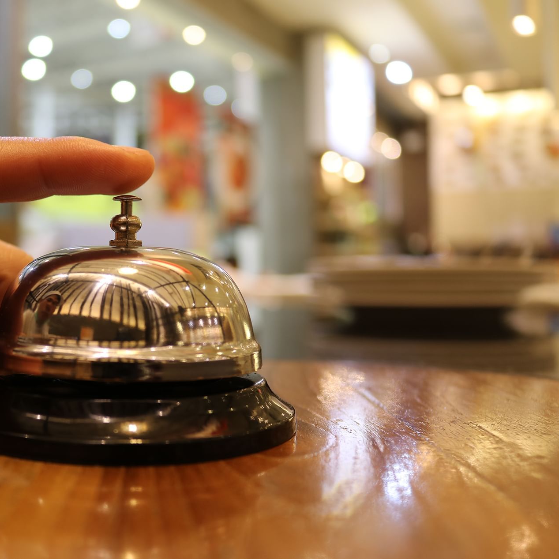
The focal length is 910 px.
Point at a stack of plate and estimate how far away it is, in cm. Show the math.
Pixel: (430, 280)
Edge pixels: (314, 278), (556, 280)
Span in pixels = sqrt((556 - 314)^2 + (280 - 278)^2) = 242 px
Actual span ≈ 20.1 cm
Depth = focal length * actual span / span in pixels = 910 * 20.1 / 242 = 75.6 cm
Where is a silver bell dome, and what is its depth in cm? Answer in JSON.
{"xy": [125, 313], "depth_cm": 23.6}
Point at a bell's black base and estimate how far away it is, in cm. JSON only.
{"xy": [125, 421], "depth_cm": 22.4}
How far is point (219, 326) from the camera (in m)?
0.248
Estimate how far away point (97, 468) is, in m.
0.218
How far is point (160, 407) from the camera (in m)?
0.228
